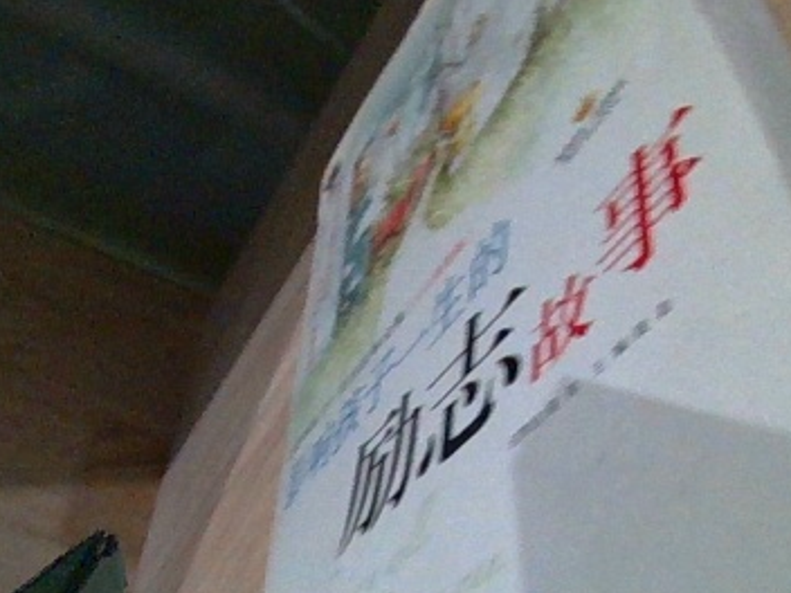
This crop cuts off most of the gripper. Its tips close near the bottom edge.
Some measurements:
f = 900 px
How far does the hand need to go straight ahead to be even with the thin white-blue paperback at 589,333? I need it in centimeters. Approximately 1.8 centimeters.
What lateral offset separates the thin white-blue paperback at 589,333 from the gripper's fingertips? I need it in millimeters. 13 millimeters right.
